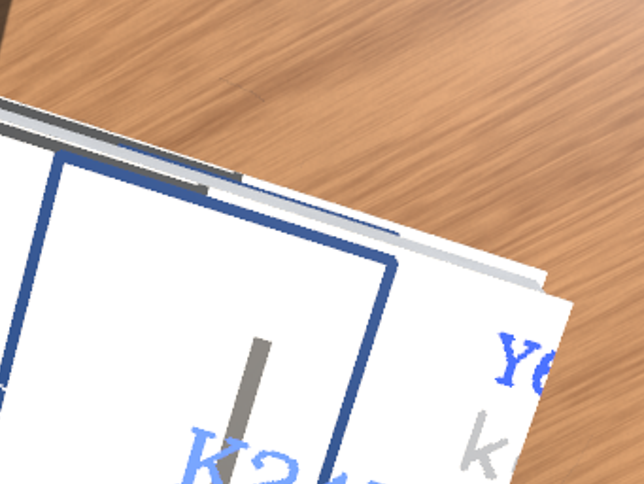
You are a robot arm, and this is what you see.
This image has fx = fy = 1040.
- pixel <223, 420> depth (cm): 16.3
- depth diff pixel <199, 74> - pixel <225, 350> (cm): 2.8
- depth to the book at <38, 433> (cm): 16.6
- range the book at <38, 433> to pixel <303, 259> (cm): 5.0
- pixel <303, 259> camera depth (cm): 15.9
